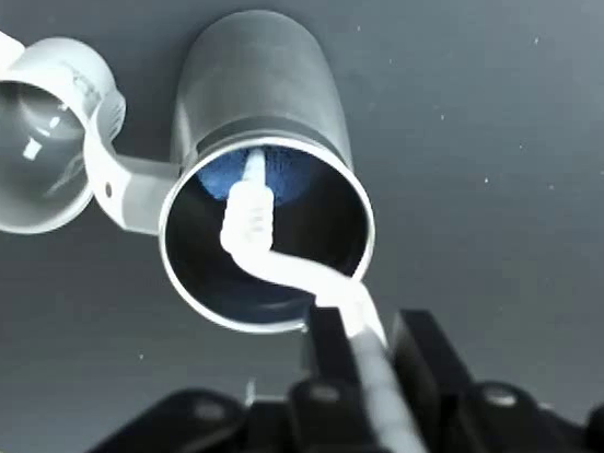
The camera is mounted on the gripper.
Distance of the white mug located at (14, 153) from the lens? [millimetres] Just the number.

457

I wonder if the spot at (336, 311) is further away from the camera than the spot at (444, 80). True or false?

false

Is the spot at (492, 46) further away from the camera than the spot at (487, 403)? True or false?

true

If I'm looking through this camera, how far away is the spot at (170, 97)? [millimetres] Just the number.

521

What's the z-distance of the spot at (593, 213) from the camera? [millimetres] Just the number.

582

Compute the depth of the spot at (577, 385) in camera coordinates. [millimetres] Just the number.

643

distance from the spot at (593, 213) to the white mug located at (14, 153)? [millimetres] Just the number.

391

